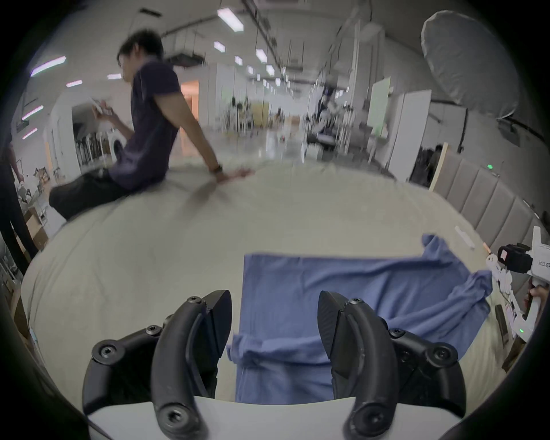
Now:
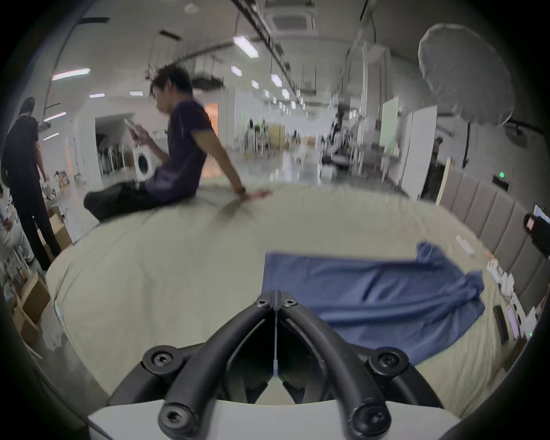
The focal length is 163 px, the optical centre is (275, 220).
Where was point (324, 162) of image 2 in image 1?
[309, 142]
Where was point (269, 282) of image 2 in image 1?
[251, 299]
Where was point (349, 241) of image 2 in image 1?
[349, 233]
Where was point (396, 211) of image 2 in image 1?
[393, 196]
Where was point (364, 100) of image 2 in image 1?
[353, 80]
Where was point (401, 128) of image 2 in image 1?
[391, 110]
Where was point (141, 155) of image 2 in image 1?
[116, 140]
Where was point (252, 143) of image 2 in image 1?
[234, 121]
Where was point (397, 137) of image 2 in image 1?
[386, 118]
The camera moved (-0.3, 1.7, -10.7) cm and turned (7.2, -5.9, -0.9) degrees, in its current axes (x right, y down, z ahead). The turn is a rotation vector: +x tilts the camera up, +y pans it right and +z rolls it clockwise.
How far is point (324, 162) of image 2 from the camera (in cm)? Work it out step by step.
Same point in image 1: (309, 142)
Lens distortion: too large to triangulate
Depth by eye: about 370.5 cm
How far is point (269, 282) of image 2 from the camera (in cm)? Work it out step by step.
Same point in image 1: (251, 299)
Lens distortion: too large to triangulate
Depth by eye: about 31.4 cm
